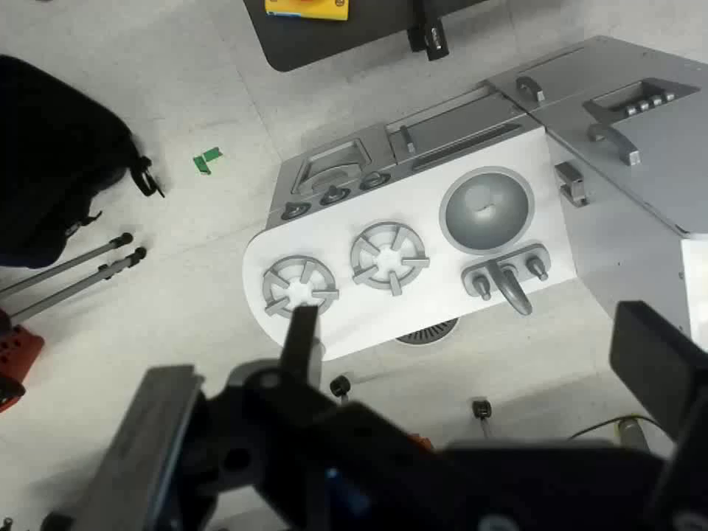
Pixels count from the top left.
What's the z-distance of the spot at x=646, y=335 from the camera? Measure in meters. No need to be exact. ~0.14 meters
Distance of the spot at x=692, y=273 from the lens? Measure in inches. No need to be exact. ~21 inches
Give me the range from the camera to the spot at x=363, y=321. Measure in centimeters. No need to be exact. ~103 centimeters
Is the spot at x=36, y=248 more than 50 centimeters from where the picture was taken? yes
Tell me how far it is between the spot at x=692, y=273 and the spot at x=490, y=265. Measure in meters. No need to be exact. ~0.42 meters
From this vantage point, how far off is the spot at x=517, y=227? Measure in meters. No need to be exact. ~0.95 meters
